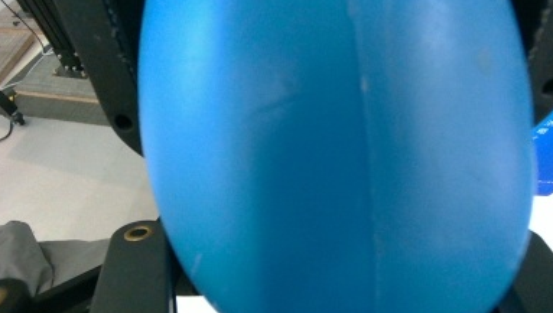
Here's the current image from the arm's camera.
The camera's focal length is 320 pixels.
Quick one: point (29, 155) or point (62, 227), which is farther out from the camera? That's point (29, 155).
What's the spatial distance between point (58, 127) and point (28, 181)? About 0.26 meters, straight-line.
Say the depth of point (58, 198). 1.09 meters from the camera.
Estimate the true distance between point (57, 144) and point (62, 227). 0.38 meters
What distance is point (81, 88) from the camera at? The camera is 1.38 meters from point (81, 88).
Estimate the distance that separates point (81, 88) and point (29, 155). It's about 0.36 meters.
